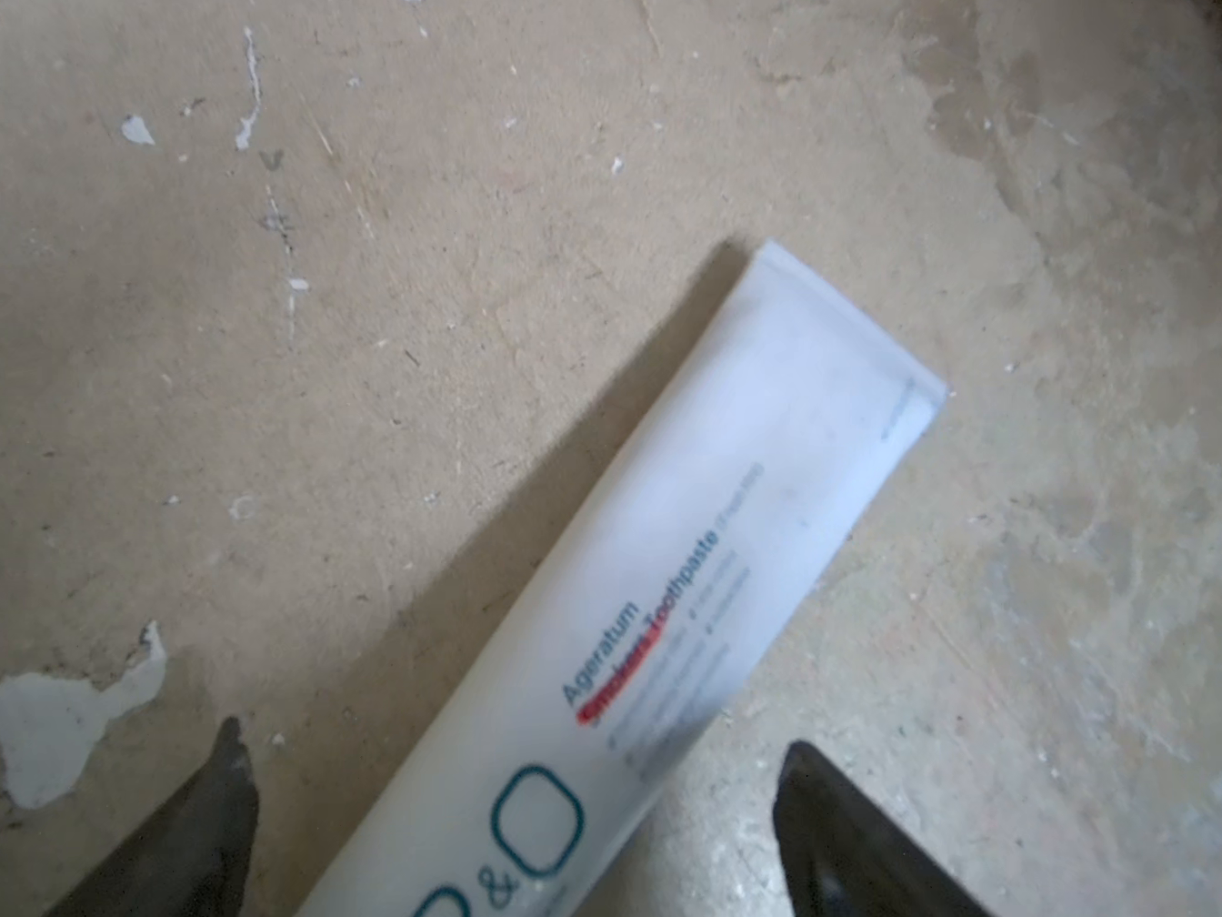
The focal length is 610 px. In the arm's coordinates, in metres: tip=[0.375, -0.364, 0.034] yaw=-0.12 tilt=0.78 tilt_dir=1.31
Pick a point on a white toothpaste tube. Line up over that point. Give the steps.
White toothpaste tube: pixel (705, 535)
Going straight down, the gripper lands at: (526, 782)
Gap right in the picture: about 0.030 m
Gap up in the picture: about 0.036 m
Picture right, in the arm's axes = (cos(yaw), sin(yaw)) = (cos(-0.12), sin(-0.12)) = (0.993, -0.120)
Picture up, in the arm's axes = (-sin(yaw), cos(yaw)) = (0.120, 0.993)
Move = gap right * picture right + gap up * picture up = 0.030 * (0.993, -0.120) + 0.036 * (0.120, 0.993) = (0.034, 0.032) m
Target = tip + move = (0.375, -0.364) + (0.034, 0.032) = (0.409, -0.332) m
Distance to move = sqrt(0.034^2 + 0.032^2) = 0.047 m
Lined up to begin with (within 0.02 m)? 0.047 >= 0.02, so no
